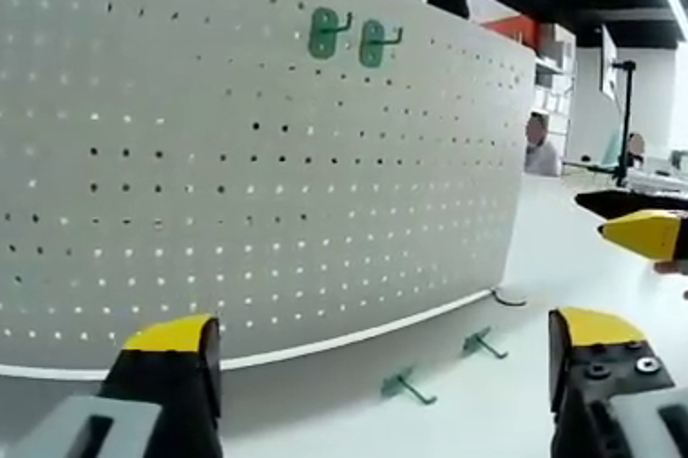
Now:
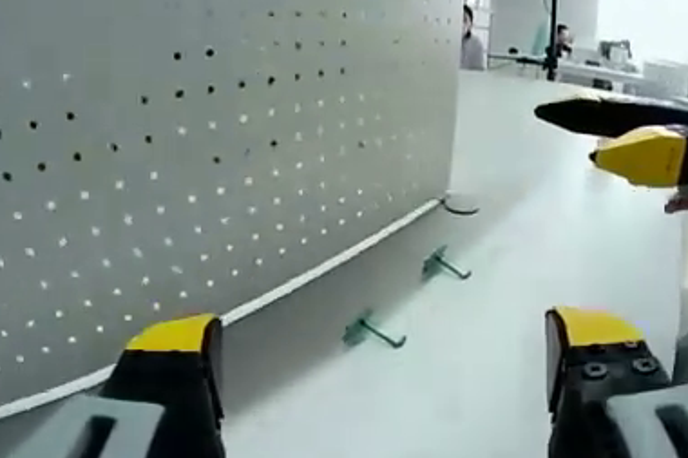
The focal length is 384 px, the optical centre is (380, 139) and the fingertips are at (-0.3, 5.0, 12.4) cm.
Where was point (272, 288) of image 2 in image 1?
[313, 342]
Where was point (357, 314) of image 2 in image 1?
[397, 372]
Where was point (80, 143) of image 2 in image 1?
[163, 179]
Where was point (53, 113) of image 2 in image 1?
[144, 147]
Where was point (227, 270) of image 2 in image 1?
[268, 316]
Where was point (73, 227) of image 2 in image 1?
[140, 243]
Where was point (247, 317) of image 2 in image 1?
[287, 360]
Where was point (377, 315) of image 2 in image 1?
[415, 376]
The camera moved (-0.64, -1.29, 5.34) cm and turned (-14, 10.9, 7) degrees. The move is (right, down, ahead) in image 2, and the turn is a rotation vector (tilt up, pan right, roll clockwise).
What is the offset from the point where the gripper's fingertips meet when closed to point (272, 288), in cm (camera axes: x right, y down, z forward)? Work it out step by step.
Match in image 1: (313, 342)
Lens distortion: too large to triangulate
Depth ≈ 33.2 cm
Right of the camera ≈ -10.2 cm
Down from the camera ≈ 14.0 cm
From the fingertips = (right, down, depth) − fingertips = (-10.2, 14.0, 33.2) − (-0.3, 5.0, 12.4) = (-9.9, 9.0, 20.8) cm
Is that point where the fingertips would close? no
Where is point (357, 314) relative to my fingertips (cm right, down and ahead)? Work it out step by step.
Match in image 1: (397, 372)
Lens distortion: too large to triangulate
Depth ≈ 32.0 cm
Right of the camera ≈ -2.1 cm
Down from the camera ≈ 15.8 cm
From the fingertips = (right, down, depth) − fingertips = (-2.1, 15.8, 32.0) − (-0.3, 5.0, 12.4) = (-1.8, 10.8, 19.6) cm
Is that point where the fingertips would close? no
